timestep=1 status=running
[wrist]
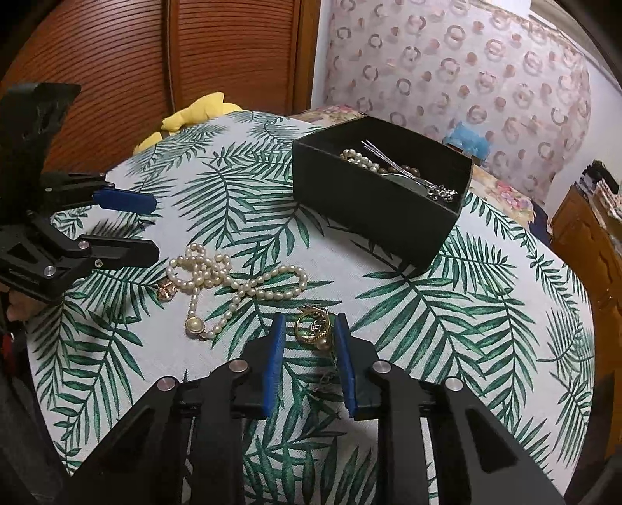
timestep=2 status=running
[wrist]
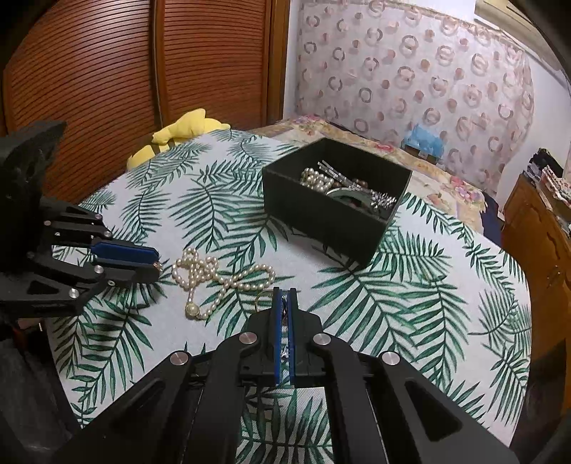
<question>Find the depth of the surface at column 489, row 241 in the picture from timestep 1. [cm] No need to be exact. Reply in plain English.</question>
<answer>Its depth is about 19 centimeters.</answer>
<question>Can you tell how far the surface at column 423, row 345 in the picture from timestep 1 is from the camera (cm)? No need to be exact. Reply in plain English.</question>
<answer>Maybe 13 centimeters.</answer>
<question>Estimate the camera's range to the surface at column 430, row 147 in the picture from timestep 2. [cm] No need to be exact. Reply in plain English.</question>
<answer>The surface at column 430, row 147 in the picture from timestep 2 sits about 145 centimeters away.</answer>
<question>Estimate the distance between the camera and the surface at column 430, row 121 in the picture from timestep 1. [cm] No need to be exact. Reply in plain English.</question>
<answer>Roughly 153 centimeters from the viewpoint.</answer>
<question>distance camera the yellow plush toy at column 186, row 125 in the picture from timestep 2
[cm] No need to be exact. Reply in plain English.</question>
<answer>That's 62 centimeters.</answer>
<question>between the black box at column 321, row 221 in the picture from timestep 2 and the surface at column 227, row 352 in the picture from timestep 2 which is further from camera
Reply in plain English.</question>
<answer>Probably the black box at column 321, row 221 in the picture from timestep 2.</answer>
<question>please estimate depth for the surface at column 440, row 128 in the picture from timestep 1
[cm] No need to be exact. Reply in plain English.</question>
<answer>That's 151 centimeters.</answer>
